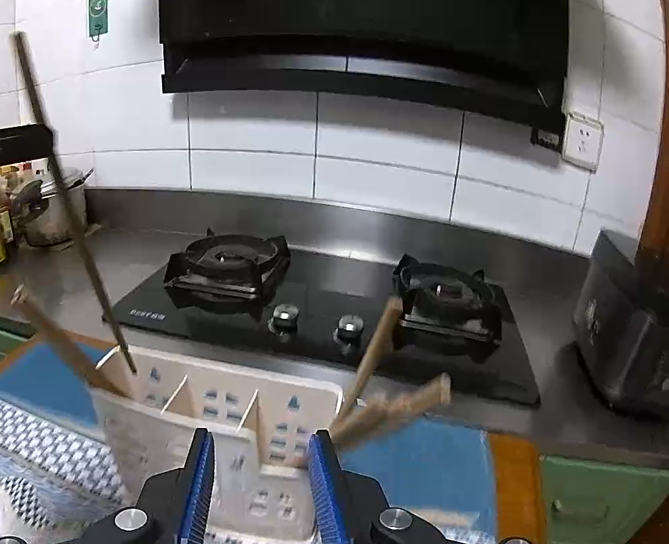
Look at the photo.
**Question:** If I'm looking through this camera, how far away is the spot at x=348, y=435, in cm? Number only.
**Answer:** 20.7

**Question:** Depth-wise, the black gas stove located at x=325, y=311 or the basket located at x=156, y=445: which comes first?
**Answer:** basket

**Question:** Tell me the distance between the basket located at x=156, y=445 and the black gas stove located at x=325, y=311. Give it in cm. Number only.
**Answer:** 49.7

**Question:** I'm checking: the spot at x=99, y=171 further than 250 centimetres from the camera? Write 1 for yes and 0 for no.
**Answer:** 0

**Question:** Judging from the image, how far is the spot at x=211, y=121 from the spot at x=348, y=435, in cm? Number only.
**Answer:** 93.6

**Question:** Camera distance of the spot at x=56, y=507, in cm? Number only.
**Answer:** 28.8

